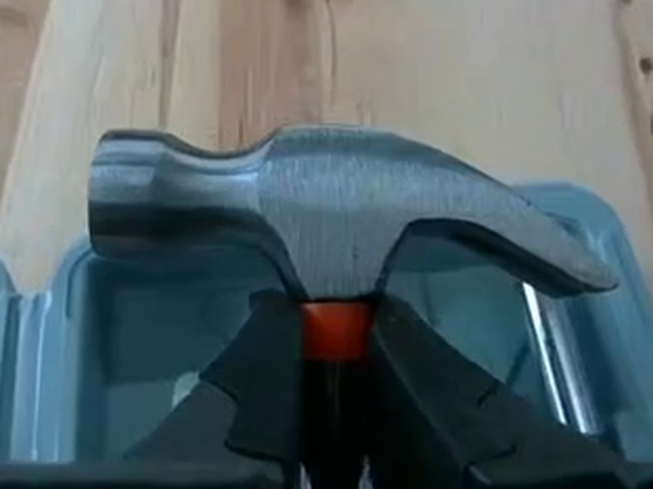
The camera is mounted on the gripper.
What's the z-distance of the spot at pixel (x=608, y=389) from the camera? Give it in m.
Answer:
0.141 metres
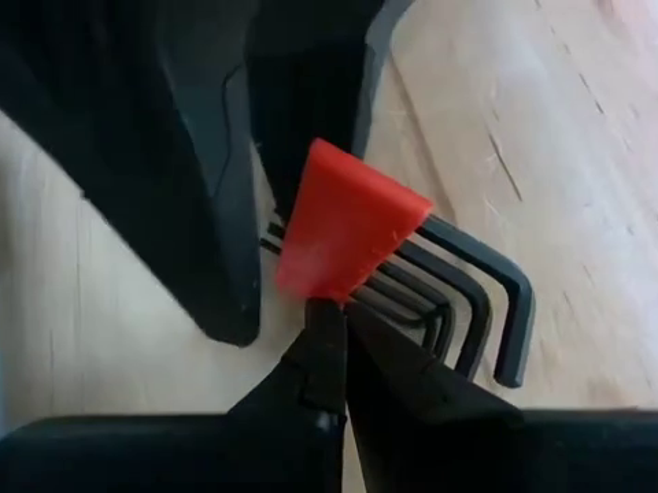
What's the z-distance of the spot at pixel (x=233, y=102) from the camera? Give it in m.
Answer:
0.067 metres
